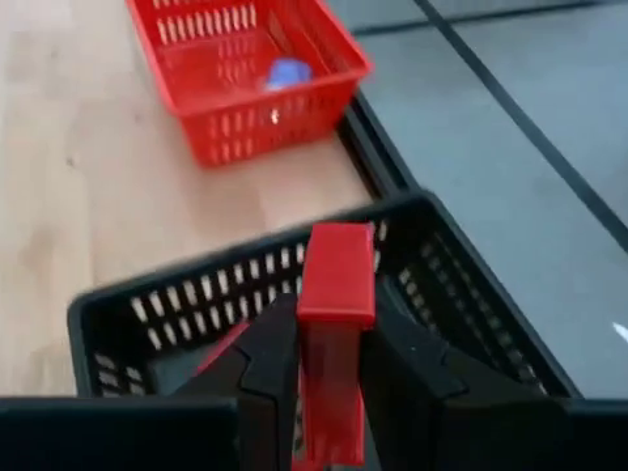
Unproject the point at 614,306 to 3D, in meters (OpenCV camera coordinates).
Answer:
(0.794, 0.190, 1.179)

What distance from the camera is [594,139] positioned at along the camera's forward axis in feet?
5.063

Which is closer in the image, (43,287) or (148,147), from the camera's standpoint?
(43,287)

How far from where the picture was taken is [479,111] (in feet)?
5.154

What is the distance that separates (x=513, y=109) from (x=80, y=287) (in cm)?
169.9

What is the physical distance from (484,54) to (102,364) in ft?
6.440

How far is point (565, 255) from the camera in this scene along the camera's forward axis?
1259 millimetres

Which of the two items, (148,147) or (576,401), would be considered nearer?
(576,401)

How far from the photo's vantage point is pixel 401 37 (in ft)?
5.875

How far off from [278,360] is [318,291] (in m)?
0.026

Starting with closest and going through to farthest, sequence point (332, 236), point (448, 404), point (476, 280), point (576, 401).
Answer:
point (576, 401)
point (448, 404)
point (332, 236)
point (476, 280)

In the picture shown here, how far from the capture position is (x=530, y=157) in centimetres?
146.8

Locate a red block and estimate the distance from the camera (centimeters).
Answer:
(336,280), 9.5 centimeters

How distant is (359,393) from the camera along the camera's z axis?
0.323 feet

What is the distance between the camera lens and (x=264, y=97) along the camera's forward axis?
0.707 feet

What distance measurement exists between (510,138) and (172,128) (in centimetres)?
148.7

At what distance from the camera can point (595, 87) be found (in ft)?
5.613

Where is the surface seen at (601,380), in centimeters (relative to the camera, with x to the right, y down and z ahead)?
(68.6, 34.7, 106.0)
